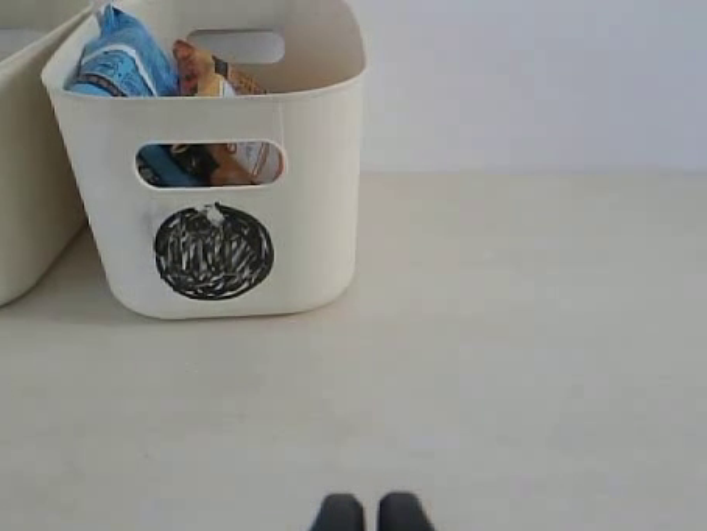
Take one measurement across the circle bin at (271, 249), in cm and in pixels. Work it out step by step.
True size: about 15.8 cm
Opposite edges: (70, 159), (358, 159)
Size in pixels = 358 - 70 = 288 px
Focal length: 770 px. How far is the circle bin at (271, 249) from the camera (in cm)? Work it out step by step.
Distance = focal length * true size / size in pixels = 770 * 15.8 / 288 = 42.2 cm
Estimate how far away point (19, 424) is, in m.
0.401
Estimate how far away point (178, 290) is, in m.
0.462
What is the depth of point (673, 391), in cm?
42.6
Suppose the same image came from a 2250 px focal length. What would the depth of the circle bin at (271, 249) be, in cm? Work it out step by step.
Distance = focal length * true size / size in pixels = 2250 * 15.8 / 288 = 123.4 cm
